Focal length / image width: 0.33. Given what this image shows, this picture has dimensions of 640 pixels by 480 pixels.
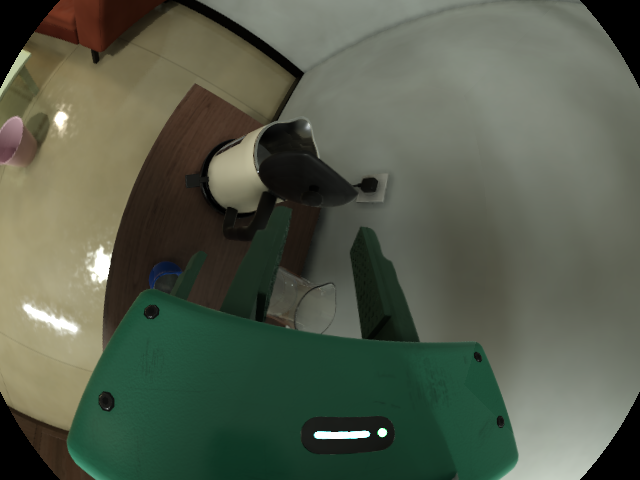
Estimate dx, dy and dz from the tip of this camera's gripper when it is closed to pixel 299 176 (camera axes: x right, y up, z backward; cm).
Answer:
(-2.3, 5.4, -6.5)

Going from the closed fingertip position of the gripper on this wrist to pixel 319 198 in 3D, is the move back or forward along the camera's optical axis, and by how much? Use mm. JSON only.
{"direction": "forward", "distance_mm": 70}

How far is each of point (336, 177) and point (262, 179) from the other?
3.51 inches

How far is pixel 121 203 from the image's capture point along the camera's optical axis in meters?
0.764

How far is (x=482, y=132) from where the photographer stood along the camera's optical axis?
35.3 cm

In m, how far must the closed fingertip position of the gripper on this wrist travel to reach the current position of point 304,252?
0.463

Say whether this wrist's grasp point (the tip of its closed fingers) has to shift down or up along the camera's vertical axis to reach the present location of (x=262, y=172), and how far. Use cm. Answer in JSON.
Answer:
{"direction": "up", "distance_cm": 6.3}

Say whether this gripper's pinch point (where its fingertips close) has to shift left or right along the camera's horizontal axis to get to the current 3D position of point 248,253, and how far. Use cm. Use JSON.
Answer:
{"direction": "left", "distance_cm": 3.1}

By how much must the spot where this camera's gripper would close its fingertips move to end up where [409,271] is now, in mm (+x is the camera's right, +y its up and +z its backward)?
(180, -75, -259)

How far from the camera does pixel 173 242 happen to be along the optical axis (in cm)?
36.1

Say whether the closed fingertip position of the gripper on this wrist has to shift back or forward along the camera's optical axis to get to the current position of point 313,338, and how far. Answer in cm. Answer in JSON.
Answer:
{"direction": "back", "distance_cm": 9.9}

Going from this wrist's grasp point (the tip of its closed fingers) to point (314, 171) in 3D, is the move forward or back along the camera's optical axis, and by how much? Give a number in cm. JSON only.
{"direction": "forward", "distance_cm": 5.5}

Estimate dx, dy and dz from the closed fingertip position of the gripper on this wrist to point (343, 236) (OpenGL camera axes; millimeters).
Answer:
(60, -2, -413)

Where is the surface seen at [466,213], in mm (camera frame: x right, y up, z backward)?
(290, 52, -352)

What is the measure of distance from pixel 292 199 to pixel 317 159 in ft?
0.303

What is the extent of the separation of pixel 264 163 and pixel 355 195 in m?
0.107

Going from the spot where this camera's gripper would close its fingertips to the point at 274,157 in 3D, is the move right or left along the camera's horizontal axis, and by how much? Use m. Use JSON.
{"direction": "left", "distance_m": 0.046}

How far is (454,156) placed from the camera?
1.302 ft

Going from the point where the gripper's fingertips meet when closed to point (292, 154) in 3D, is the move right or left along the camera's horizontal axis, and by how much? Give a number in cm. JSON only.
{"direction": "left", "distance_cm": 2.7}

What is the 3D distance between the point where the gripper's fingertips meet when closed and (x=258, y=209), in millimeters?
164
